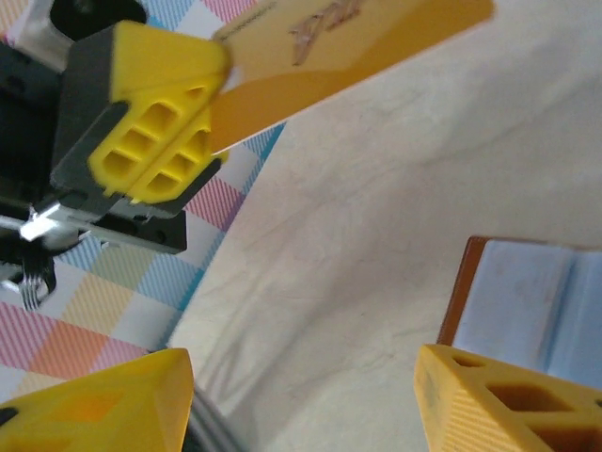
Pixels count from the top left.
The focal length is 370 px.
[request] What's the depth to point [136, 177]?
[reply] roughly 0.139 meters
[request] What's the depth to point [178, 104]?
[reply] roughly 0.125 meters
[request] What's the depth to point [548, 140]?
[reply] roughly 0.316 meters
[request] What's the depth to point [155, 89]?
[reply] roughly 0.118 meters
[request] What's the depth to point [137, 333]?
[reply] roughly 0.678 meters
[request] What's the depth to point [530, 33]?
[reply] roughly 0.390 meters
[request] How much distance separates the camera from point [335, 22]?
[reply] roughly 0.108 meters
